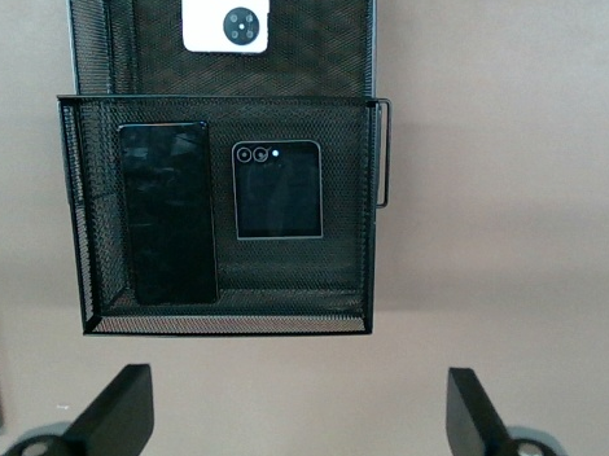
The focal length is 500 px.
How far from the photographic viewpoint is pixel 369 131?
0.411m

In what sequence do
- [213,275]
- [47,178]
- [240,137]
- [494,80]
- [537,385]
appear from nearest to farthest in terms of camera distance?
[240,137] → [213,275] → [494,80] → [47,178] → [537,385]

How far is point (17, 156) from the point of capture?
1.826ft

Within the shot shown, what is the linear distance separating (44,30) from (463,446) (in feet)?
1.844

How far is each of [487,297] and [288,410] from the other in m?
0.277

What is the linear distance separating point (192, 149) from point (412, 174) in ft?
0.820

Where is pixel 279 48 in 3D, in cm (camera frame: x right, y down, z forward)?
(-2.6, -18.7, 51.5)

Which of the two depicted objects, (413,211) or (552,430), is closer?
(413,211)

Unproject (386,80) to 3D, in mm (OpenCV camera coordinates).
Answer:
(87, -156, 520)

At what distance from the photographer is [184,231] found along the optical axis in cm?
42.6

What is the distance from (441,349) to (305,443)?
0.208m

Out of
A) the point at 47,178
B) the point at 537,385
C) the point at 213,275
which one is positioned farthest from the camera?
the point at 537,385

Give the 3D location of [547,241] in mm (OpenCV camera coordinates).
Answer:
(279, 16, 559)

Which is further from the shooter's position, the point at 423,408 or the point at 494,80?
the point at 423,408

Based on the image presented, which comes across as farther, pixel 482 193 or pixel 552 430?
pixel 552 430

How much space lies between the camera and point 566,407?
2.015 ft

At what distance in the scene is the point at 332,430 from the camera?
63.3 cm

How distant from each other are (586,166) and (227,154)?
39.6cm

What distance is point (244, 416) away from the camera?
63.2 centimetres

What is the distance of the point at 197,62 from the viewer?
52.3 centimetres

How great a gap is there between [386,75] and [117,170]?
28.3 cm

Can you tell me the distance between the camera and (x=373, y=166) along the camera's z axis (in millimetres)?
413

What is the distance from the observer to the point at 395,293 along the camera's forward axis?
1.910ft
